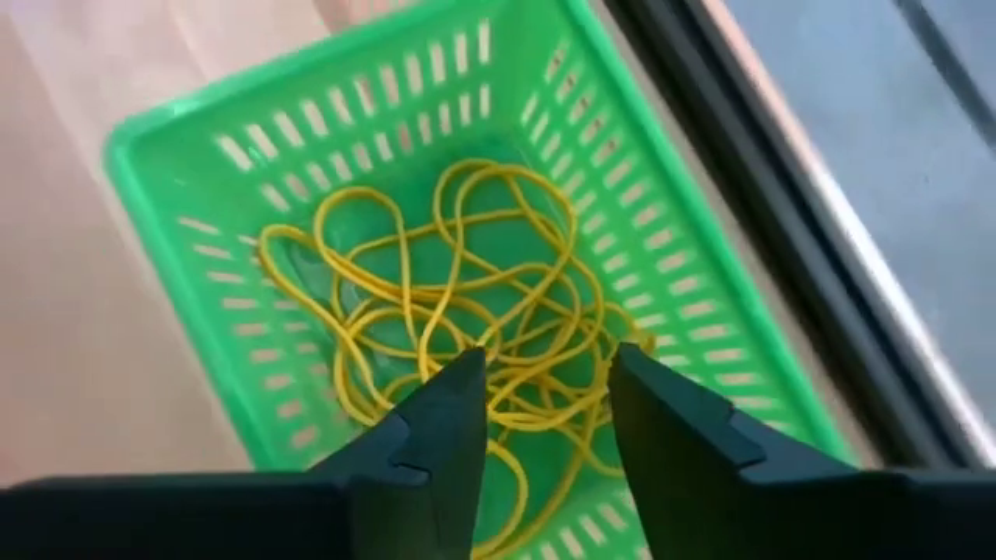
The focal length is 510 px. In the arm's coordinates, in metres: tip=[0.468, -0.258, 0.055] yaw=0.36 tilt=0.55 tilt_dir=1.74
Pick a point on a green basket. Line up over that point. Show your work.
Green basket: pixel (171, 148)
Where the gripper would land: (525, 367)
Gap right in the picture ≈ -0.084 m
Gap up in the picture ≈ 0.047 m
Picture right, in the arm's axes = (cos(yaw), sin(yaw)) = (cos(0.36), sin(0.36)) = (0.936, 0.352)
Picture up, in the arm's axes = (-sin(yaw), cos(yaw)) = (-0.352, 0.936)
Move = gap right × picture right + gap up × picture up = -0.084 × (0.936, 0.352) + 0.047 × (-0.352, 0.936) = (-0.095, 0.014) m
Goal = tip + move = (0.468, -0.258) + (-0.095, 0.014) = (0.373, -0.244) m
Length of the move = √((-0.095)² + 0.014²) = 0.096 m
Already lined up (within 0.02 m)? 0.096 ≥ 0.02, so no
